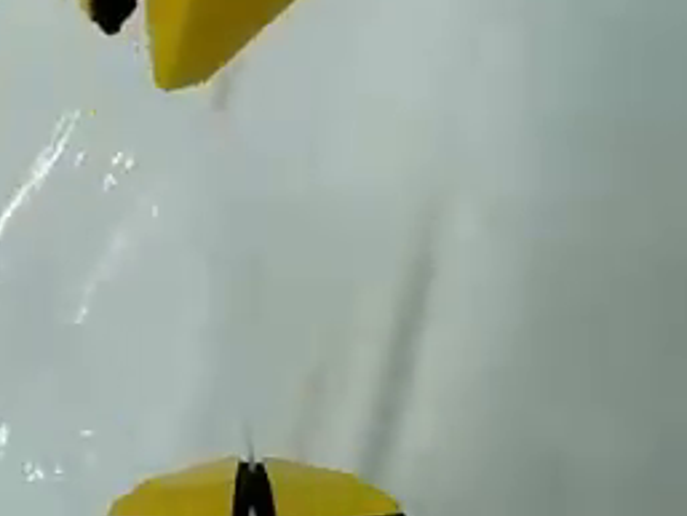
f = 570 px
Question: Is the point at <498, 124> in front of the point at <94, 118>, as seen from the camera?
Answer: yep

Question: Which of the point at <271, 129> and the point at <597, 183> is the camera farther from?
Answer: the point at <271, 129>

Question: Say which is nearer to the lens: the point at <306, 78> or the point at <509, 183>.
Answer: the point at <509, 183>

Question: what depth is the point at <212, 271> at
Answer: 19.9 cm

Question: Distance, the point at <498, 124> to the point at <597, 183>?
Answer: 4.0 cm

